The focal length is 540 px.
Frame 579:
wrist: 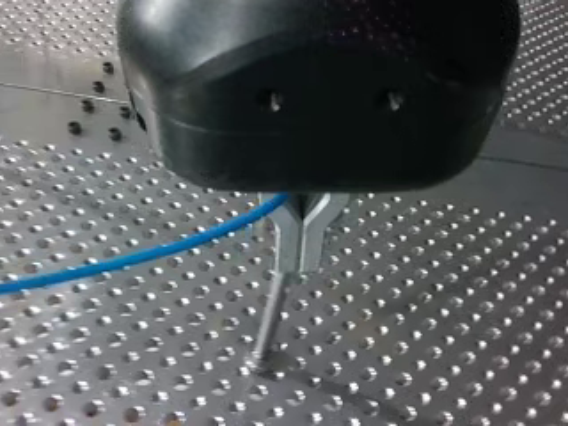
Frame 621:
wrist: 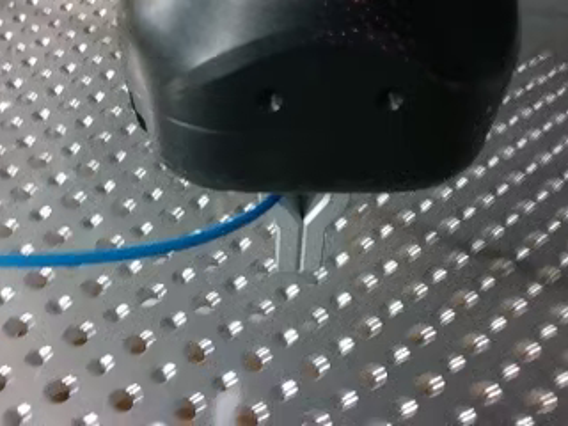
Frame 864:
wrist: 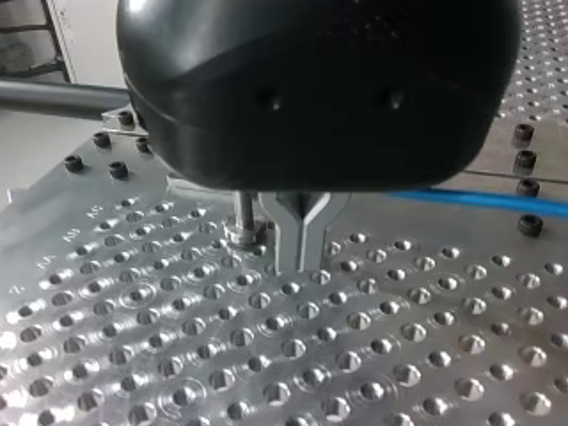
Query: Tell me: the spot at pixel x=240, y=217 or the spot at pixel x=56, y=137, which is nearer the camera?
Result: The spot at pixel x=240, y=217
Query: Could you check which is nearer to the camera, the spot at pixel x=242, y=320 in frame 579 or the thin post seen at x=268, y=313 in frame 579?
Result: The thin post seen at x=268, y=313 in frame 579
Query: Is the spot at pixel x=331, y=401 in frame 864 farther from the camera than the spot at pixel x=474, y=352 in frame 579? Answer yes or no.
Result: No
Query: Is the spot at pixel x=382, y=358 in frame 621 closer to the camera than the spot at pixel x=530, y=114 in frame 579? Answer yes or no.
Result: Yes
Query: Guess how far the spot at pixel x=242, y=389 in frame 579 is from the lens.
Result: Approx. 11.1 inches
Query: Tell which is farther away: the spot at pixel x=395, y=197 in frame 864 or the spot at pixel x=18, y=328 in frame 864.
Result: The spot at pixel x=395, y=197 in frame 864
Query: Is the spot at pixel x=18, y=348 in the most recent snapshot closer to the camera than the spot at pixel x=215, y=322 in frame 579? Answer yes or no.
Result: Yes
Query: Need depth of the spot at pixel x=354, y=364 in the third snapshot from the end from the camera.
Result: Approx. 12.0 inches
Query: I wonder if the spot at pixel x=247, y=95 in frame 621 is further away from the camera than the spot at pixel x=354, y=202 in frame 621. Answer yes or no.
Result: No
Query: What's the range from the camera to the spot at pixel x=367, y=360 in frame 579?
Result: Approx. 12.1 inches
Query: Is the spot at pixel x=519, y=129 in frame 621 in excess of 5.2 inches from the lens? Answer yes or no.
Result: Yes
